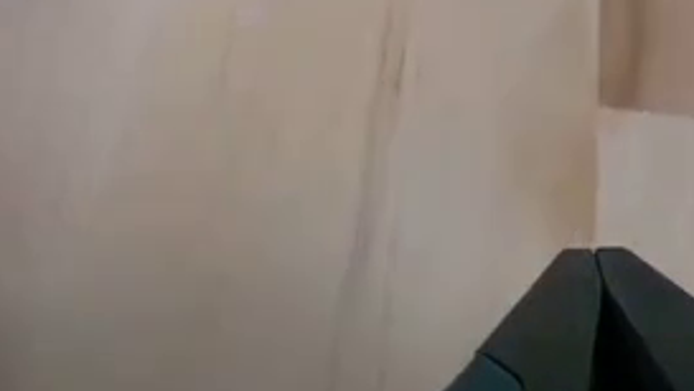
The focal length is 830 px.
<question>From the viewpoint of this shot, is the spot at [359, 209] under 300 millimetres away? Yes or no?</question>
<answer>yes</answer>
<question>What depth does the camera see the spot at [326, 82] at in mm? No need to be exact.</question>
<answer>160 millimetres</answer>
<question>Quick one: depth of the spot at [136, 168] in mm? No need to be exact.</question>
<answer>155 millimetres</answer>
